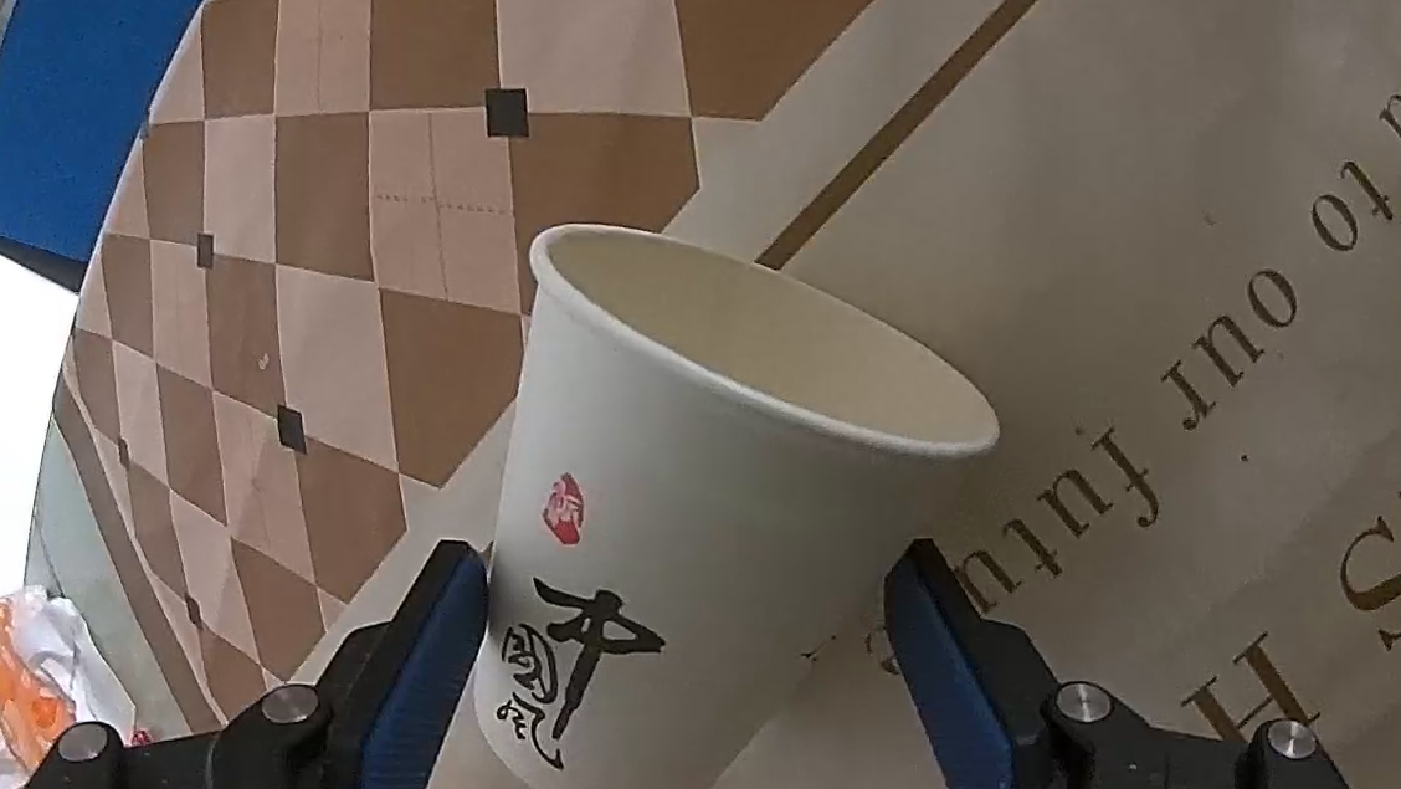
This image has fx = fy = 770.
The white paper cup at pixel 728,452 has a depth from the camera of 82 millimeters.
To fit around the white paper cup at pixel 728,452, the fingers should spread 56 millimeters.
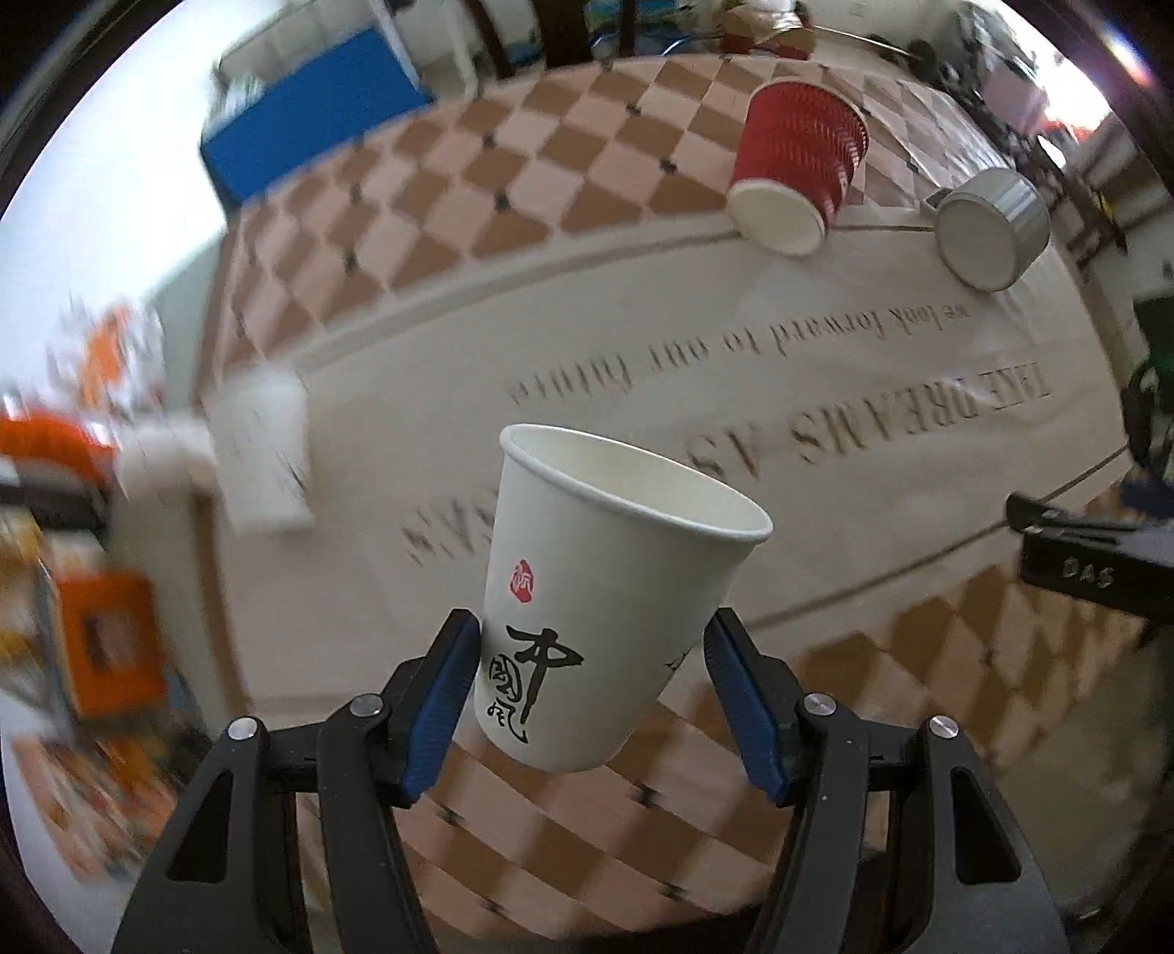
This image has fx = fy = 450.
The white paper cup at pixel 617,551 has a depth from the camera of 83 millimeters.
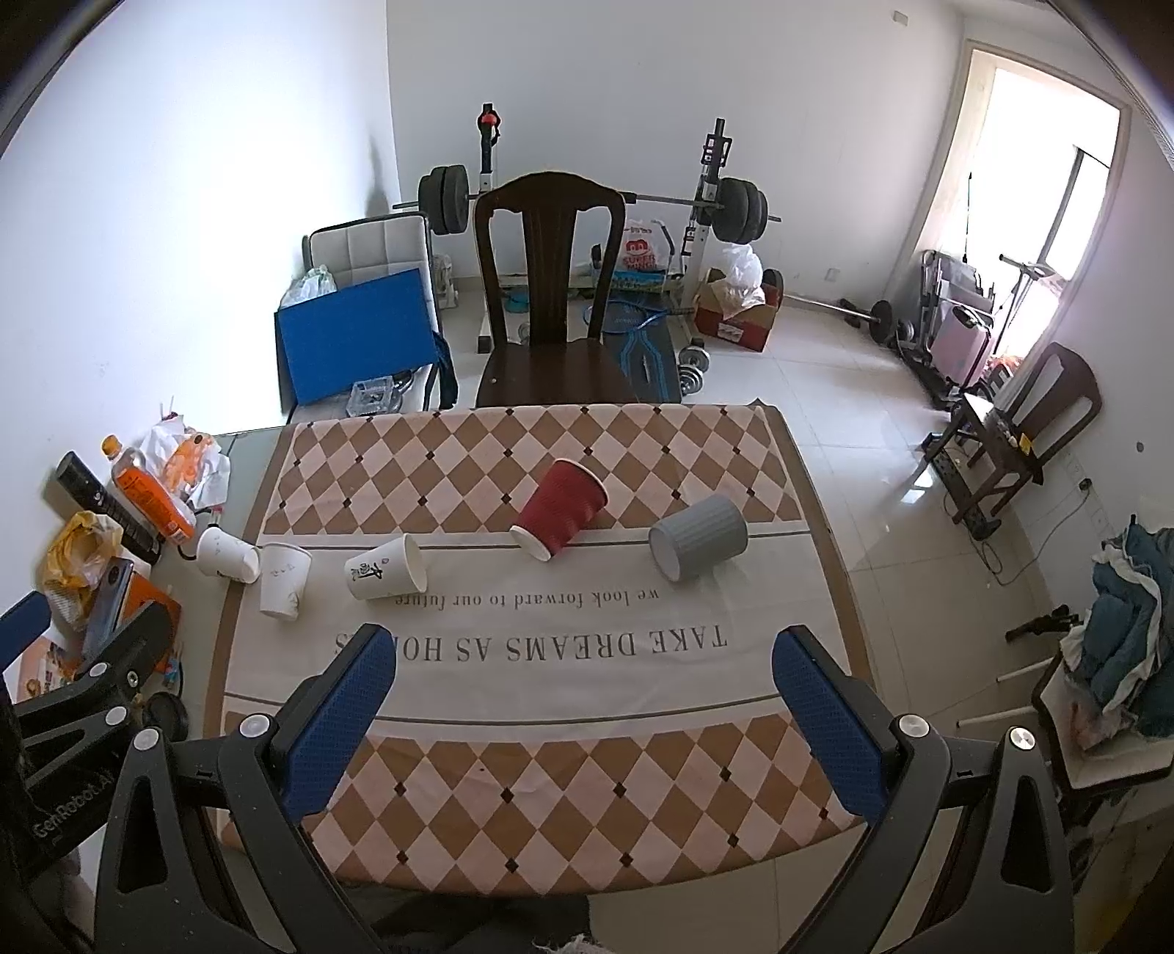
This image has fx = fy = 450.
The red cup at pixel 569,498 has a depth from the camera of 547 millimeters.
